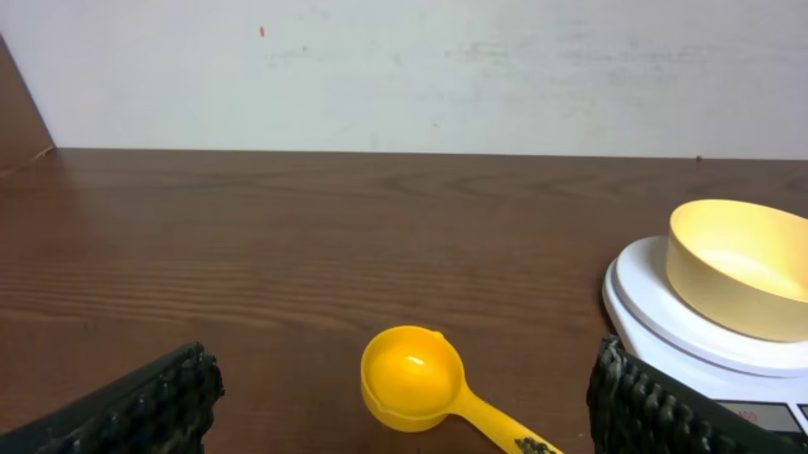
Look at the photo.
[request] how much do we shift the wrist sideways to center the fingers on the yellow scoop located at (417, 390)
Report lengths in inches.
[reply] 0.3 inches right
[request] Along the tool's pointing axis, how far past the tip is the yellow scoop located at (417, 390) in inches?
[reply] 4.7 inches
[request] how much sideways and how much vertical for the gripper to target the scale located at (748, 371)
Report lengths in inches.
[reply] 8.5 inches right / 4.8 inches down
